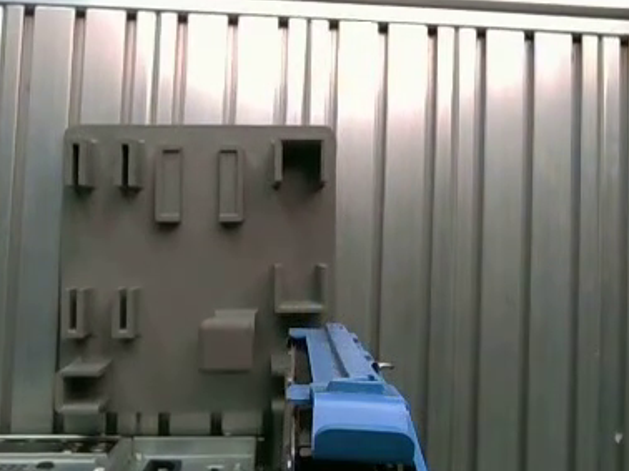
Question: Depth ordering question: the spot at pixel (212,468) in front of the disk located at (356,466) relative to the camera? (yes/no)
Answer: No.

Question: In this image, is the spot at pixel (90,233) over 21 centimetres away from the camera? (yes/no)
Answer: Yes.

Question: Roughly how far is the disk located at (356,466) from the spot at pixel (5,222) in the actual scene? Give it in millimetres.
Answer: 456 millimetres.

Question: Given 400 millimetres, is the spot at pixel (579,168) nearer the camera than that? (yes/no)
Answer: No.

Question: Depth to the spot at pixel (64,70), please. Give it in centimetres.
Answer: 50.3 centimetres.

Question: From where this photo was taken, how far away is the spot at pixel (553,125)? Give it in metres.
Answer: 0.530 metres.

